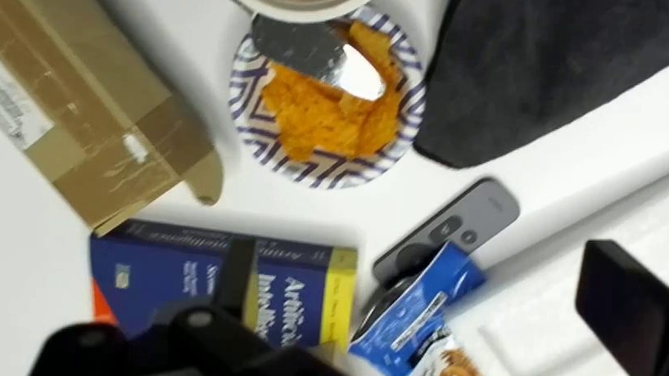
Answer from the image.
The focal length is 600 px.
camera depth of point <400, 317>	538 mm
line length point <390, 170> to point <609, 346>	368 mm
point <400, 317> distance from point <65, 228>	332 mm
depth reading for point <65, 228>	573 mm
straight-line distance point <109, 118> to point <362, 274>	261 mm
point <344, 345>/point <609, 346> closer to camera	point <609, 346>
camera range to point <109, 118>	443 mm
point <390, 170> camera depth	512 mm
